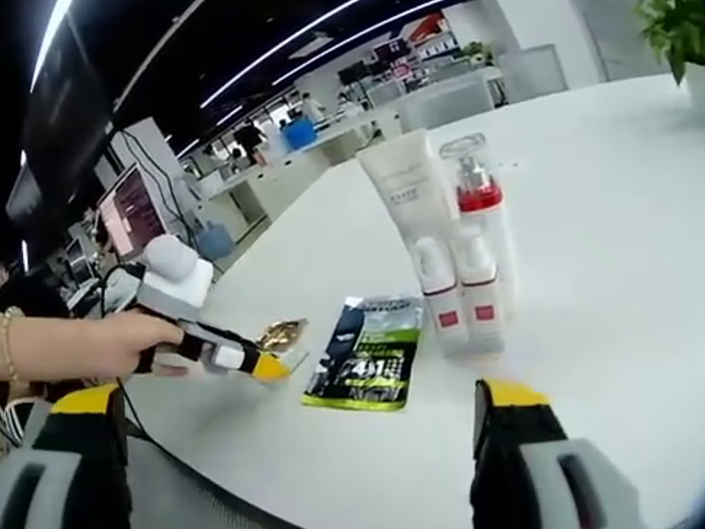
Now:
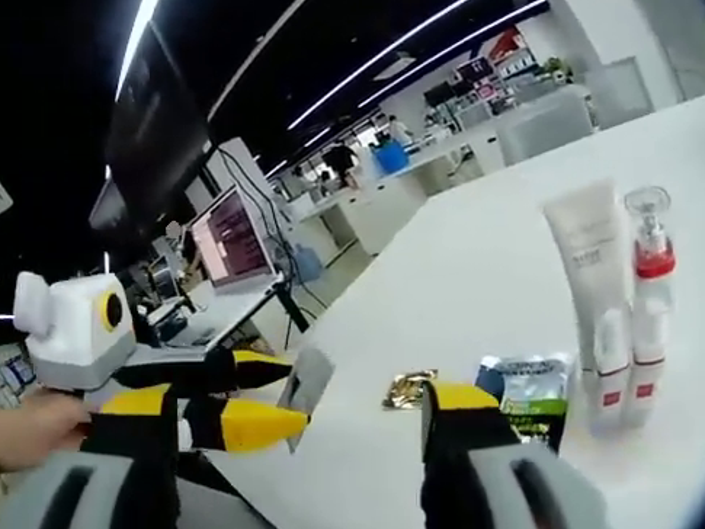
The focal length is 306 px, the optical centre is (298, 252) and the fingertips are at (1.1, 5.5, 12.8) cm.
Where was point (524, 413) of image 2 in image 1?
[379, 341]
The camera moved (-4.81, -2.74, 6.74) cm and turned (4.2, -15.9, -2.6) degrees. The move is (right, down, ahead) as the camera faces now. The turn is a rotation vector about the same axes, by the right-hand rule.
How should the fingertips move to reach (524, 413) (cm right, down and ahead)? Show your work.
Match in image 1: (379, 341)
Lens distortion: too large to triangulate
Depth by eye ~ 19.5 cm
Right of the camera ~ 20.9 cm
Down from the camera ~ 14.9 cm
Offset = (right, down, depth) - fingertips = (20.9, 14.9, 19.5) - (1.1, 5.5, 12.8) = (19.8, 9.4, 6.7) cm
Would the fingertips close on that exact spot? no
